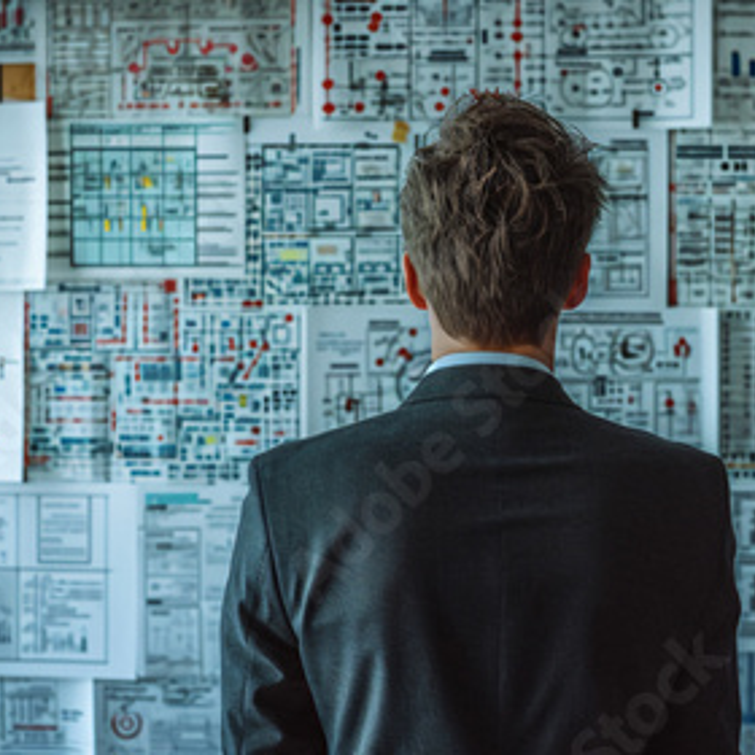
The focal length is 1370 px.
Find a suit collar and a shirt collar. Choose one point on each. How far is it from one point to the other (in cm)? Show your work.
Suit collar: pixel (489, 384), depth ≈ 138.8 cm
Shirt collar: pixel (486, 359), depth ≈ 140.4 cm
Difference in the image plane ≈ 2.5 cm
Depth difference = 140.4 - 138.8 = 1.6 cm
Straight-line distance = sqrt(difference in the image plane^2 + depth difference^2) = sqrt(2.5^2 + 1.6^2) = 3.0 cm
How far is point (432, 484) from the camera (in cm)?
135.0
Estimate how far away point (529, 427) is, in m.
1.369
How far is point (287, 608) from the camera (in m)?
1.412
